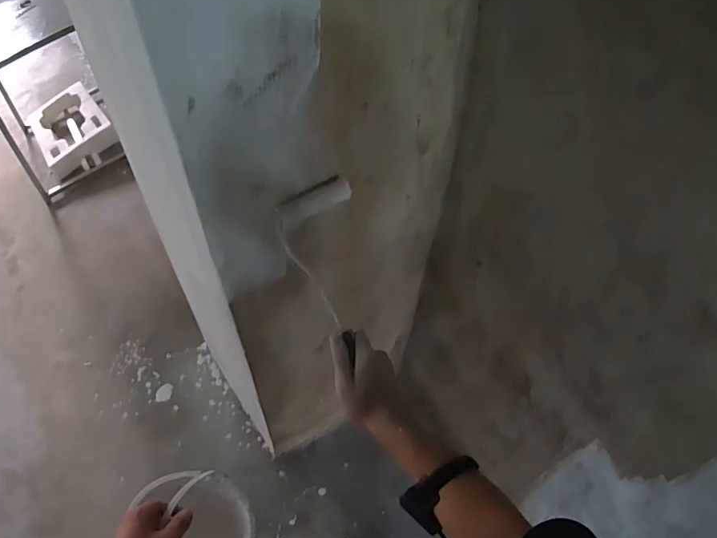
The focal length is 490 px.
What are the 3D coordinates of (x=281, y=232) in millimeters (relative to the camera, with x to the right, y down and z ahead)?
(-99, -47, 627)

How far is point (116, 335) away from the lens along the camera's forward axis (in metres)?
1.780

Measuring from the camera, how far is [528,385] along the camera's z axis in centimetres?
96.5

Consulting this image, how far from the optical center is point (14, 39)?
5.308 ft

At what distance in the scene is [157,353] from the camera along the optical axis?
1685mm

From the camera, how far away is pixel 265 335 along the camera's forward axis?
2.743ft

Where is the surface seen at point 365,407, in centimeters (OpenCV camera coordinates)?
(1.4, 17.3, 61.0)

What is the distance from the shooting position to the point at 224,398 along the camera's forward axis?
162.4 cm

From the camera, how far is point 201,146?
0.466 m

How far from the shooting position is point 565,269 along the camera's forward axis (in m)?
0.728

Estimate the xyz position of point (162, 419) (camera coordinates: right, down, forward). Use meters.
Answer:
(-0.671, 0.538, 1.577)

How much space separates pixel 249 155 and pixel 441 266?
607 mm

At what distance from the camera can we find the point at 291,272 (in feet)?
2.433
